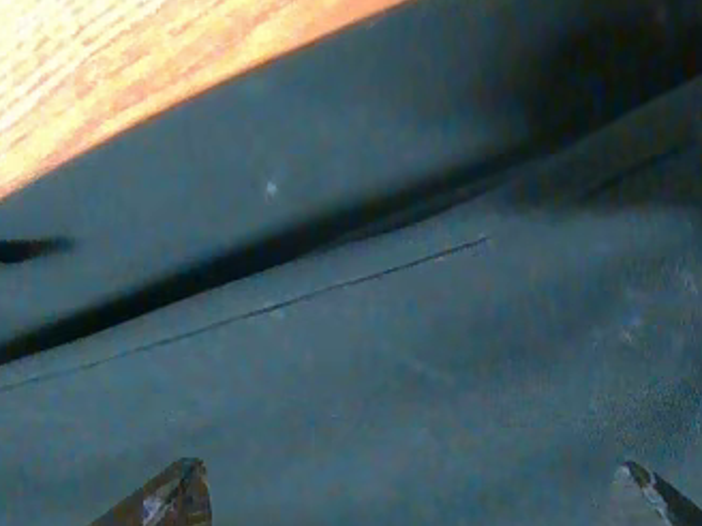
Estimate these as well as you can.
Tell me the along-axis distance from the gripper's tips to the black fabric at (647,210).
10.7 cm
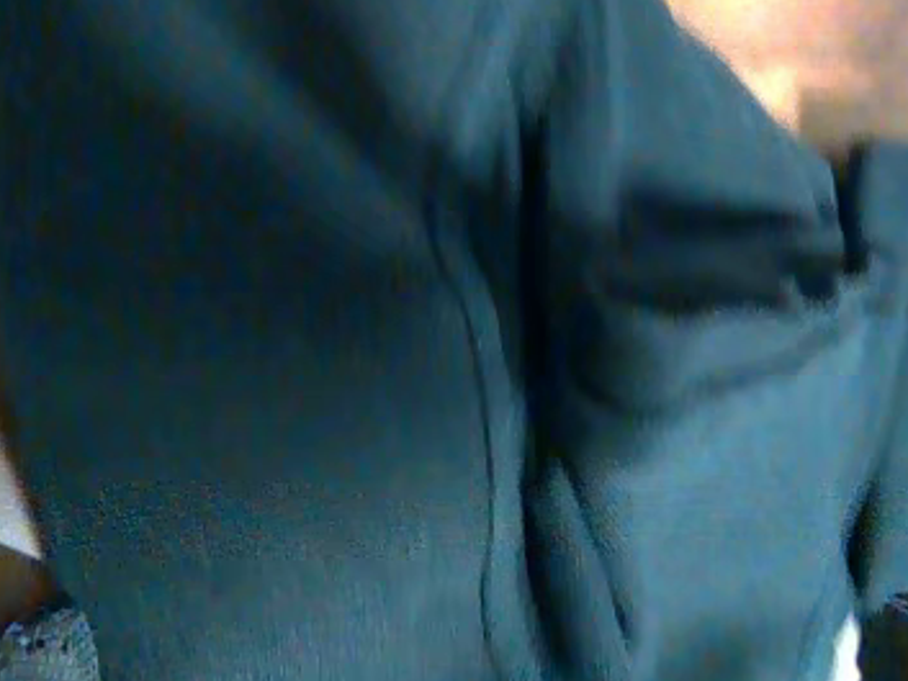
Tell me the along-axis distance from the gripper's tips to the black fabric at (500,394).
5.3 cm
